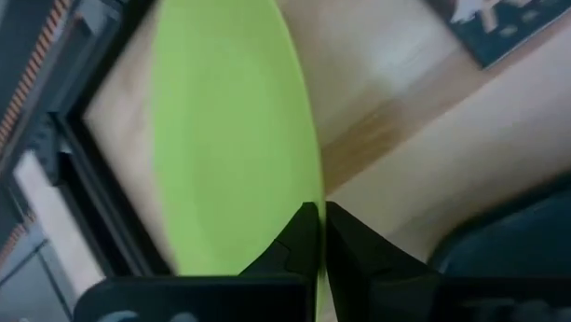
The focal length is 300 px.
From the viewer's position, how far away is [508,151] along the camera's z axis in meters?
0.165

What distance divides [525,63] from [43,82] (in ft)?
1.434

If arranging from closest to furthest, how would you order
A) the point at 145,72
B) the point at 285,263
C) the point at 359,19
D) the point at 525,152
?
the point at 285,263 < the point at 525,152 < the point at 359,19 < the point at 145,72

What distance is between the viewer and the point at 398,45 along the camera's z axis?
18.4cm

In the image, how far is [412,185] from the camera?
0.191 metres

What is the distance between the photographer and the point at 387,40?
0.614 ft

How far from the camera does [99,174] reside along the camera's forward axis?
31.7 centimetres

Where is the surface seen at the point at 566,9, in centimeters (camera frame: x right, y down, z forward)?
(13.7, -7.4, 14.4)

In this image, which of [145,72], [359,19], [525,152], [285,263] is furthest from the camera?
[145,72]

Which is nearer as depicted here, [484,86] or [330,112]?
[484,86]

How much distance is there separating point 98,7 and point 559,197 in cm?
37.9

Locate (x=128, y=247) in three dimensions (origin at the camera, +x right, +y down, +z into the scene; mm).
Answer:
(-158, 87, 303)

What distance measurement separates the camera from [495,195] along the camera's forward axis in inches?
6.71

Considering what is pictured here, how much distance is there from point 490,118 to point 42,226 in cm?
51.6

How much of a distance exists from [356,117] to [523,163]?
0.098m

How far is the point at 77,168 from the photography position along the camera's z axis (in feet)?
1.077

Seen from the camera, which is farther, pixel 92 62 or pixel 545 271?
pixel 92 62

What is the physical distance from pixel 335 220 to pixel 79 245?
38.9 centimetres

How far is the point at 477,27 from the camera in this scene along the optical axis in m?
0.162

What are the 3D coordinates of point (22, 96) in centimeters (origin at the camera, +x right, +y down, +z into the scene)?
(-31.2, -7.6, 36.2)

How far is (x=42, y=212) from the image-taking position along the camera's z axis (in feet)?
1.312

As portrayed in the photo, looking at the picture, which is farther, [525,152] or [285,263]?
[525,152]

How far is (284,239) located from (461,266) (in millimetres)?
157
